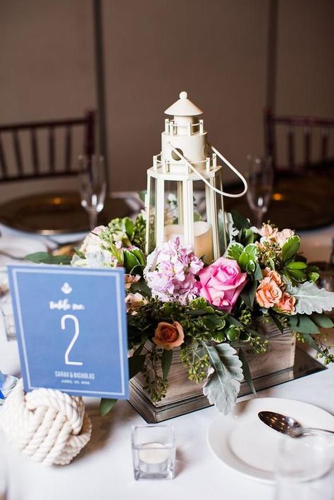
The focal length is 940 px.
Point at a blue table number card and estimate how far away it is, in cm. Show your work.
Location: (71, 328)
Opposite edges: (40, 266), (105, 397)
Size in pixels = √((105 − 40)² + (397 − 266)²) = 146 px
True size ≈ 18.3 cm
Depth = focal length × true size ÷ size in pixels = 940 × 18.3 ÷ 146 = 117.8 cm
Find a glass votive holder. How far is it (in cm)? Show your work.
Location: (153, 451)
Opposite edges: (151, 425), (156, 478)
Size in pixels = √((156 − 151)² + (478 − 425)²) = 53 px
True size ≈ 6.7 cm
Depth = focal length × true size ÷ size in pixels = 940 × 6.7 ÷ 53 = 118.8 cm
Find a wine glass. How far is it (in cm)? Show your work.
Location: (92, 185)
Opposite edges: (91, 155), (94, 227)
Size in pixels = √((94 − 91)² + (227 − 155)²) = 72 px
True size ≈ 14.9 cm
Depth = focal length × true size ÷ size in pixels = 940 × 14.9 ÷ 72 = 194.5 cm
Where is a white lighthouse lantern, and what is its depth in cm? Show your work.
Location: (187, 186)
Opposite edges: (182, 91), (198, 256)
Size in pixels = √((198 − 182)² + (256 − 91)²) = 166 px
True size ≈ 23.5 cm
Depth = focal length × true size ÷ size in pixels = 940 × 23.5 ÷ 166 = 133.1 cm
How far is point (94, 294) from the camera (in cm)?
114.8
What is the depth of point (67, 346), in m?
1.181
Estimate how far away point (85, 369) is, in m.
1.191
